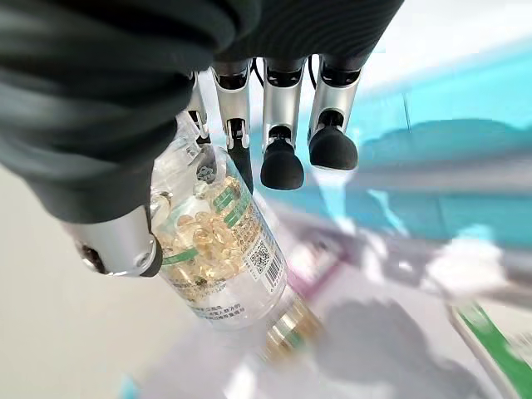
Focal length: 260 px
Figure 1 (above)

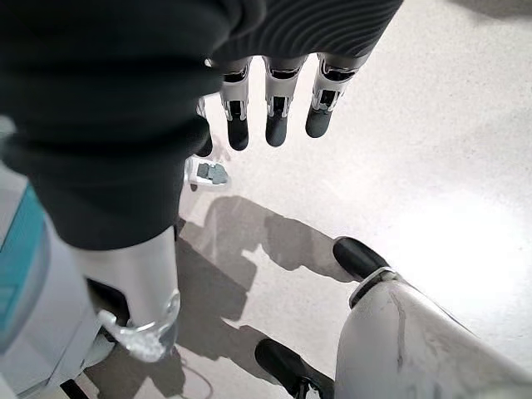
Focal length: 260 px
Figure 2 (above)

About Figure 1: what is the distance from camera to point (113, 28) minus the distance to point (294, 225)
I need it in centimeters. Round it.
Close to -43 cm.
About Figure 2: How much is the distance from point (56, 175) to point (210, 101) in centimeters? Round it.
Looks like 70 cm.
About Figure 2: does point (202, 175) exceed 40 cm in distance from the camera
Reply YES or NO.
YES
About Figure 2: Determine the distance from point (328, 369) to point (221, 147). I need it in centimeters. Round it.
approx 60 cm
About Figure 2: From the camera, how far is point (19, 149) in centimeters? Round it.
Maybe 5 cm.
